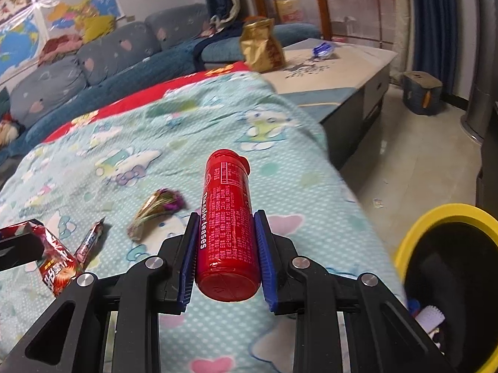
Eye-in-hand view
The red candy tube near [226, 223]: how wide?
approx. 2.5 cm
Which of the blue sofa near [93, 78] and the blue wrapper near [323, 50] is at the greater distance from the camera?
the blue sofa
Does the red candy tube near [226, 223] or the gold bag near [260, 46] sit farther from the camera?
the gold bag
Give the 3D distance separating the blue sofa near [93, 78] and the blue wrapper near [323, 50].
approx. 223.8 cm
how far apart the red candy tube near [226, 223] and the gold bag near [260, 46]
approx. 99.7 cm
